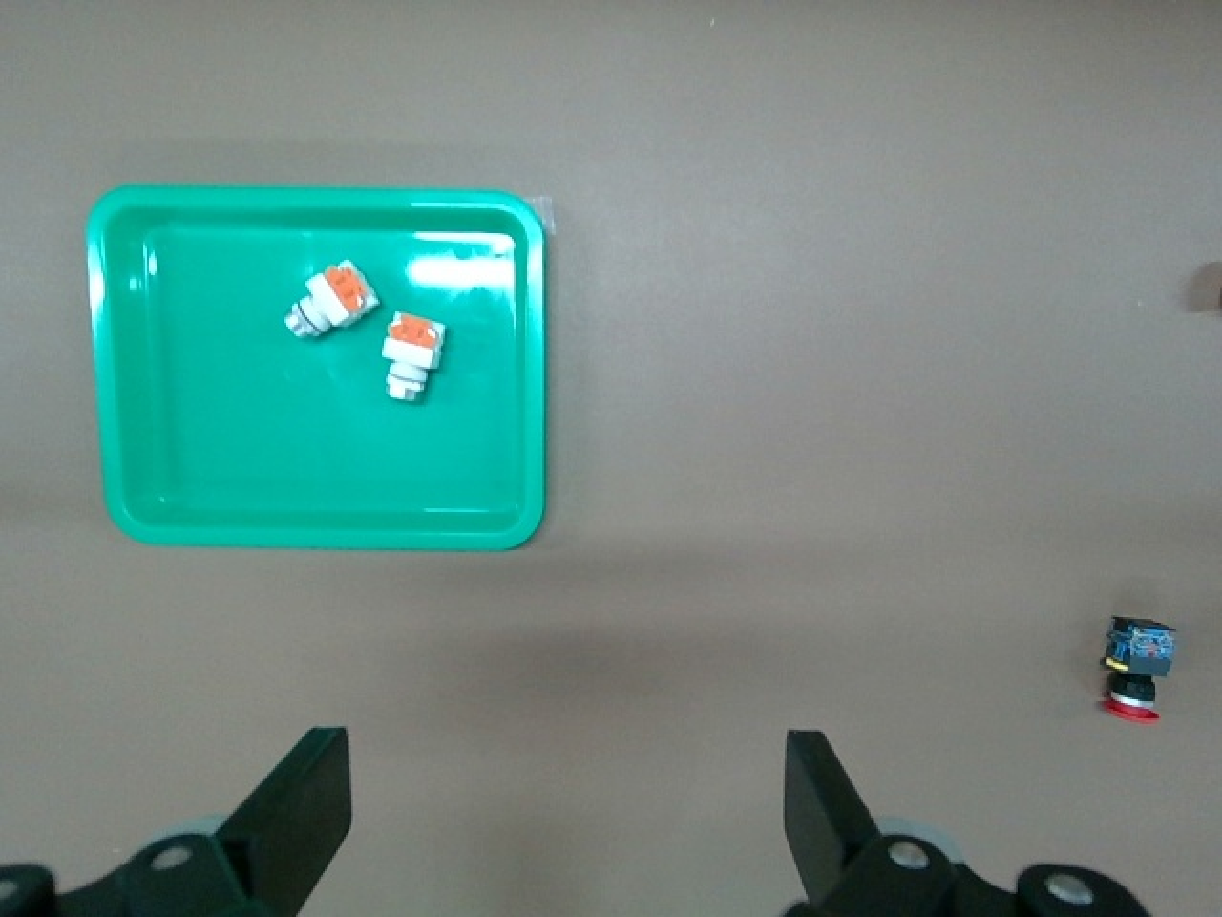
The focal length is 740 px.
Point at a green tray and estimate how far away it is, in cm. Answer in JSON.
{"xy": [252, 434], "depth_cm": 57.6}
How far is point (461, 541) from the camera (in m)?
0.559
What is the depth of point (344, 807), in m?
0.149
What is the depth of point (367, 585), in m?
0.592
